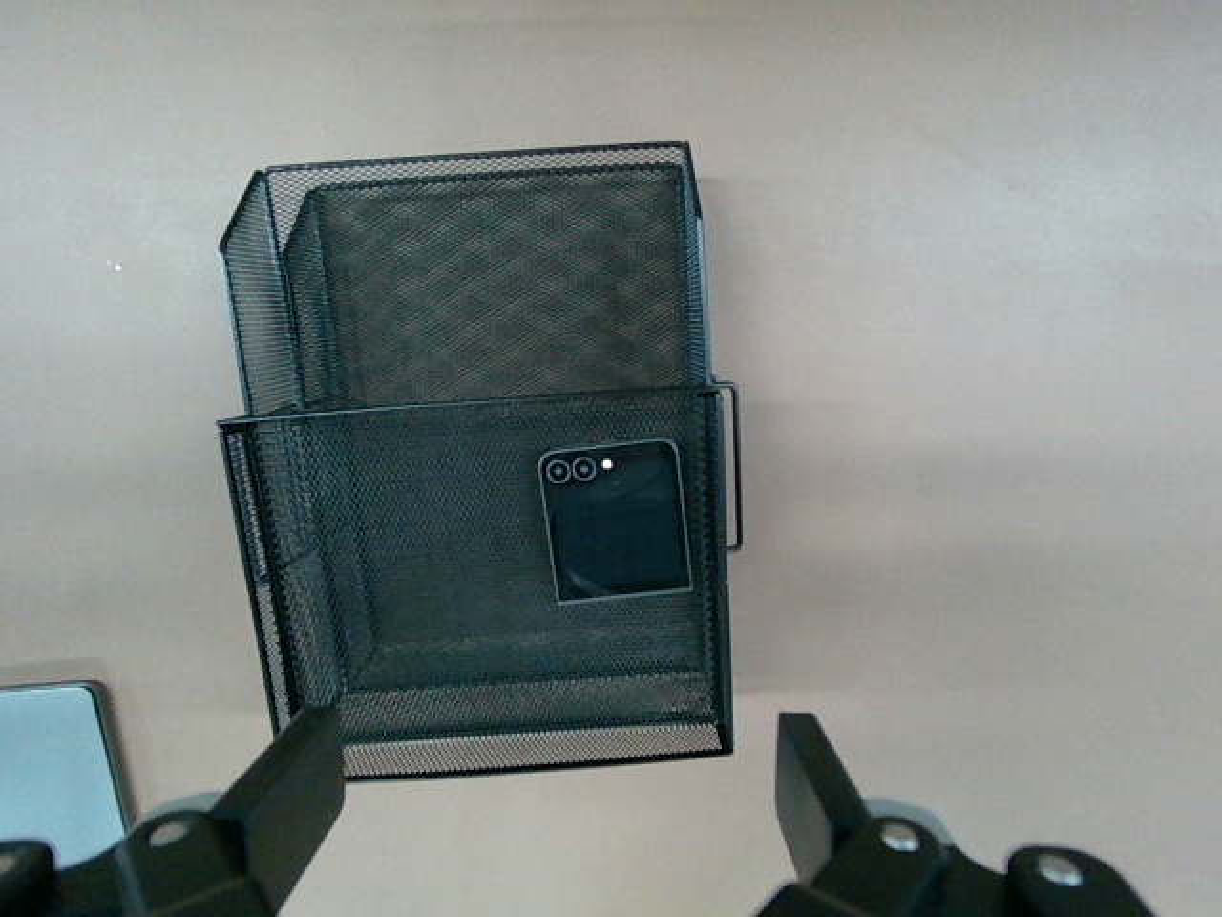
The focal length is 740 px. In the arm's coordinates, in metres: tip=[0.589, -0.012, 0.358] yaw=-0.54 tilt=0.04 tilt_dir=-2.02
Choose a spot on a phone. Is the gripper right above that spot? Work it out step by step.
Phone: at (613, 495)
Spot straight below the gripper: (588, 511)
Error right in the picture ~ 0.013 m
Error up in the picture ~ 0.008 m
Picture right, in the arm's axes = (cos(yaw), sin(yaw)) = (cos(-0.54), sin(-0.54)) = (0.858, -0.514)
Picture up, in the arm's axes = (-sin(yaw), cos(yaw)) = (0.514, 0.858)
Move = error right * picture right + error up * picture up = 0.013 * (0.858, -0.514) + 0.008 * (0.514, 0.858) = (0.015, 0.000) m
Goal = tip + move = (0.589, -0.012) + (0.015, 0.000) = (0.604, -0.012) m
Length of the move = sqrt(0.015**2 + 0.000**2) = 0.015 m
Lined up (within 0.02 m)? 0.015 < 0.02, so yes
